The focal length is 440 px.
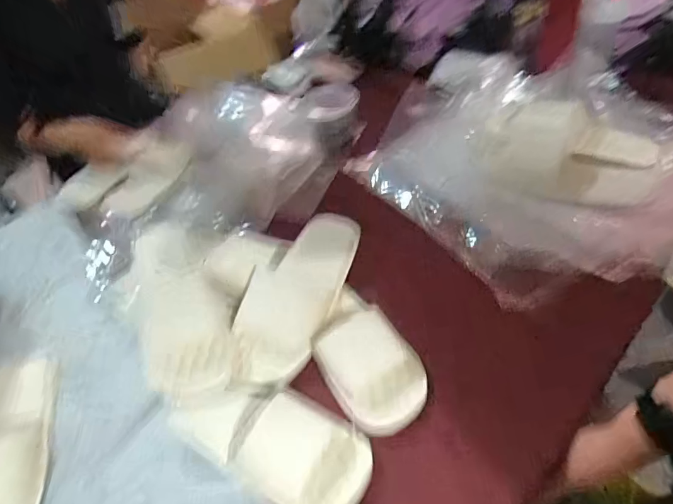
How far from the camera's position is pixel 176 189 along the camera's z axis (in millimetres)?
764

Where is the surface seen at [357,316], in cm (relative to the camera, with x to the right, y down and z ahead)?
(2.5, 7.7, 52.3)

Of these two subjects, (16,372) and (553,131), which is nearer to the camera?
(16,372)

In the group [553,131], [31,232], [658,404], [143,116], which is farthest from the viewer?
[143,116]

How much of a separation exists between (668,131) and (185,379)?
2.862ft

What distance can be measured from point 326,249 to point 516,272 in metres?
0.269

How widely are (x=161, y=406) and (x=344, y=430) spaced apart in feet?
0.738

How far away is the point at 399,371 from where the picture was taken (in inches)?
20.05

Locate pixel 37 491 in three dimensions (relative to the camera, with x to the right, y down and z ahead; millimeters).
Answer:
(-330, 265, 486)

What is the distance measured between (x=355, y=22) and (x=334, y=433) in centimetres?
95.8

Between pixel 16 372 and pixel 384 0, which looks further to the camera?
pixel 384 0

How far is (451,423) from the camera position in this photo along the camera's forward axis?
511mm

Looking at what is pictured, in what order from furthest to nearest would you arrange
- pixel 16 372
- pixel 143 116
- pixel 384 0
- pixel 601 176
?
pixel 143 116 > pixel 384 0 > pixel 601 176 > pixel 16 372

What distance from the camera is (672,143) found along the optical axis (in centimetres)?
75.8

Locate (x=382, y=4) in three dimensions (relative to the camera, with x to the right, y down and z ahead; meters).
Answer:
(0.115, -0.625, 1.113)

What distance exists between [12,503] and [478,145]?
2.624 ft

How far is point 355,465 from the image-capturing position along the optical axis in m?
0.467

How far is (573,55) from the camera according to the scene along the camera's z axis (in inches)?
33.06

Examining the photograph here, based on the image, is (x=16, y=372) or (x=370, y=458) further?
(x=16, y=372)

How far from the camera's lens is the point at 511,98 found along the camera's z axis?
86.8 centimetres

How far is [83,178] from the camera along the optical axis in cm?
90.8

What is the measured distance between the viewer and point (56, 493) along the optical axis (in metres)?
0.489

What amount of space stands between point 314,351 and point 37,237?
2.201ft
